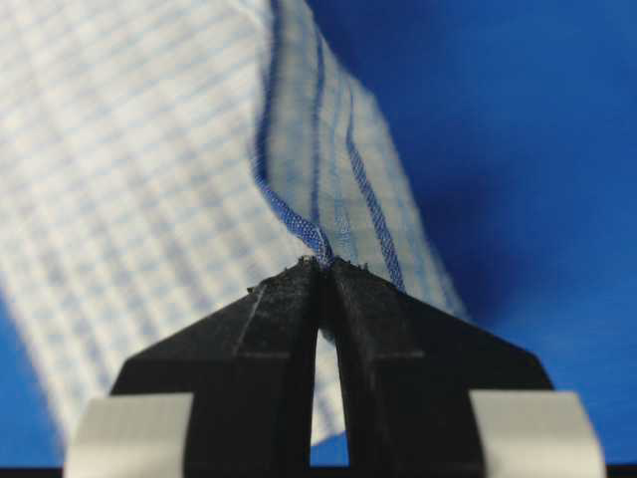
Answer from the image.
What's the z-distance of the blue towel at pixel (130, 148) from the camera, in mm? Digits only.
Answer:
287
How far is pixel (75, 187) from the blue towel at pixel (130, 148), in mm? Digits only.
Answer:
31
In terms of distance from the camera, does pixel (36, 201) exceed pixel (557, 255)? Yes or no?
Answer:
Yes.
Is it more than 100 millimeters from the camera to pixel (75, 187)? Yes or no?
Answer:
Yes.
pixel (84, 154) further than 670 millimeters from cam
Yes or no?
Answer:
No.
